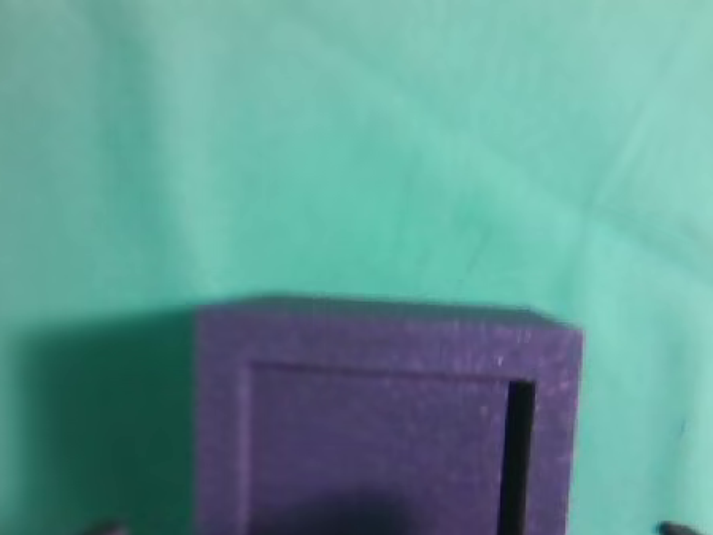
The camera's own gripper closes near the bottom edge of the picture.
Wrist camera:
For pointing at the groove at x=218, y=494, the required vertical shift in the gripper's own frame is down.
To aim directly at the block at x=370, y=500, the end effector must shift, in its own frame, down.
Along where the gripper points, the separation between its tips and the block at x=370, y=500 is 0.048 m.
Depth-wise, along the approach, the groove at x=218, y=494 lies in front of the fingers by 0.049 m.
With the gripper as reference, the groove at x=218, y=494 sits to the left.
